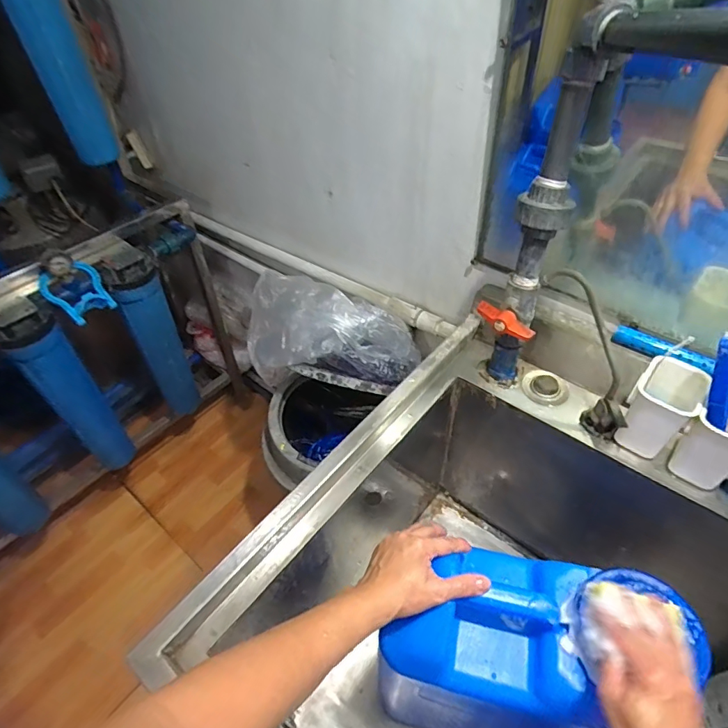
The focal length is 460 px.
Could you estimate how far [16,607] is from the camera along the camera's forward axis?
1.362 metres

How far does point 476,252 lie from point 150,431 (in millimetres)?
1347

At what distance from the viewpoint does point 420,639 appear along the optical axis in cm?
49.3

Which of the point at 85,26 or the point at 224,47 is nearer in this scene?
the point at 224,47

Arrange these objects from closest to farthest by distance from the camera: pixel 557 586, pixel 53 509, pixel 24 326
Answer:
pixel 557 586
pixel 24 326
pixel 53 509

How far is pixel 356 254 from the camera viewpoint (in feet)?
3.503

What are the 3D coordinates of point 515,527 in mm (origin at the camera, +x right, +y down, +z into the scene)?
(313, 339, 955)

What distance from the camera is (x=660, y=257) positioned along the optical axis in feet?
2.079

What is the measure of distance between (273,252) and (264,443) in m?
0.530

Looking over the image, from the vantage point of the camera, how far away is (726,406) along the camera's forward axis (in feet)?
1.819

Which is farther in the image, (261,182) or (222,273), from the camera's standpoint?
(222,273)

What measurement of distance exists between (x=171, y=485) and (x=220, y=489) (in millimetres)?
232

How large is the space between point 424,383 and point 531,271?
0.231m

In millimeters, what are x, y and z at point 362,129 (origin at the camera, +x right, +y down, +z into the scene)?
(-3, -449, 886)

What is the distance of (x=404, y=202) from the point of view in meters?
0.907

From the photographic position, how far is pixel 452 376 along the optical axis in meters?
0.766

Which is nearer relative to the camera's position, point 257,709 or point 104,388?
point 257,709

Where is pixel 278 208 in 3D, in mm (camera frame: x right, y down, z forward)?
(-219, -399, 1185)

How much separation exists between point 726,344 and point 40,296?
118.7cm

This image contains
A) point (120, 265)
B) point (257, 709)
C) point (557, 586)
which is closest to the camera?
point (257, 709)

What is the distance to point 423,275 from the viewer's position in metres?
0.964

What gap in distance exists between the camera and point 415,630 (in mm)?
492

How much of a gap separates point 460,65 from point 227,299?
1.160 meters
